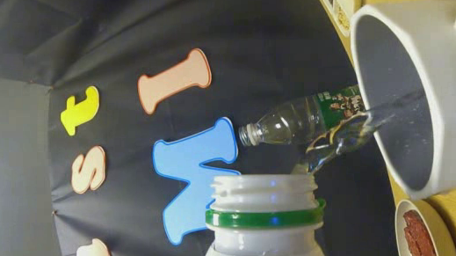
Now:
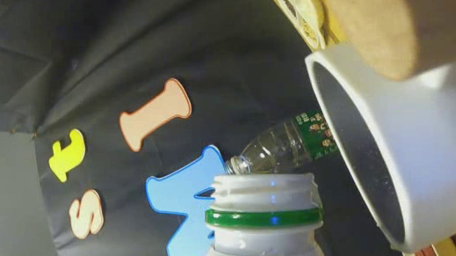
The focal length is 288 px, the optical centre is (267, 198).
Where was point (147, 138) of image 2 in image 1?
[162, 102]
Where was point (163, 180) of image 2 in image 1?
[171, 145]
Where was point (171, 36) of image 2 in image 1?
[205, 7]
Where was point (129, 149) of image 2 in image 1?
[143, 110]
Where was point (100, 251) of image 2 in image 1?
[96, 208]
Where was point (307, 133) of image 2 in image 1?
[326, 110]
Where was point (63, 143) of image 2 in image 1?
[78, 98]
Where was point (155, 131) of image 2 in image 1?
[172, 97]
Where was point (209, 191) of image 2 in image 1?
[215, 163]
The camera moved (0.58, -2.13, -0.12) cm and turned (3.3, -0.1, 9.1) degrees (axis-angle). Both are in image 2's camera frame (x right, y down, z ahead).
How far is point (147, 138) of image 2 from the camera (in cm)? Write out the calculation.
Match in image 1: (162, 102)
Lens distortion: too large to triangulate
Depth by eye ≈ 86.1 cm
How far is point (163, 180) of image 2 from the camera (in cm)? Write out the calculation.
Match in image 1: (171, 145)
Lens distortion: too large to triangulate
Depth by eye ≈ 84.1 cm
